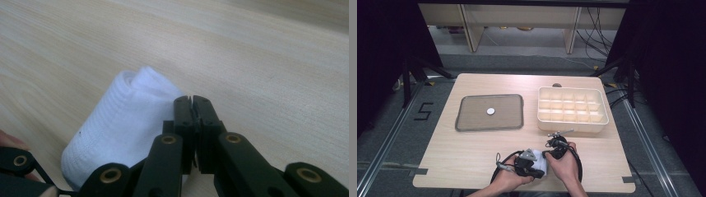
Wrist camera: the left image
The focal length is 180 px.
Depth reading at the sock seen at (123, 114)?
Estimated at 0.096 metres.
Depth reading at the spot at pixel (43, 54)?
Estimated at 0.192 metres.
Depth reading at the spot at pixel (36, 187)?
Estimated at 0.077 metres.
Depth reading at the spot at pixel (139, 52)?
Estimated at 0.158 metres.
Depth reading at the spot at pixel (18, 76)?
Estimated at 0.196 metres.
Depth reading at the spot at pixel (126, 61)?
Estimated at 0.160 metres.
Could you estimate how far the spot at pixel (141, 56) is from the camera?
Somewhere near 0.156 metres.
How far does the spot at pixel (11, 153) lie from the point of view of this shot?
Around 0.090 metres.
